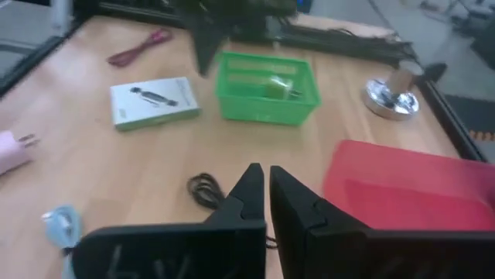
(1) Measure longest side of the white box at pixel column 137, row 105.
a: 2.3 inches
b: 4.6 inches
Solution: b
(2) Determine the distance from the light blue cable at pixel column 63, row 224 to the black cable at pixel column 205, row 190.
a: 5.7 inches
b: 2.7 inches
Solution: a
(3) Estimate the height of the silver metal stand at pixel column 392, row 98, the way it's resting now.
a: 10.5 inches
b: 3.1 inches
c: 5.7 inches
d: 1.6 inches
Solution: b
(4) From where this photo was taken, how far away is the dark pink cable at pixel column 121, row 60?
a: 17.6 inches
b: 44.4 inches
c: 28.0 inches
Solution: a
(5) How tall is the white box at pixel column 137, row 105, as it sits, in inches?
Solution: 0.6 inches.
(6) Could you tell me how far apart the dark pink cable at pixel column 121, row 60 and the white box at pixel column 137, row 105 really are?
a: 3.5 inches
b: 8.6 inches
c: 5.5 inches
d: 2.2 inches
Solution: c
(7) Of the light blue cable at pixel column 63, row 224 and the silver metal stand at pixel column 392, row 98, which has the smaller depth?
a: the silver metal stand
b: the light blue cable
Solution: b
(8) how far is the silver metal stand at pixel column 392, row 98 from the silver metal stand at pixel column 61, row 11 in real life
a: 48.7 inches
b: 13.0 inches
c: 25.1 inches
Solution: c
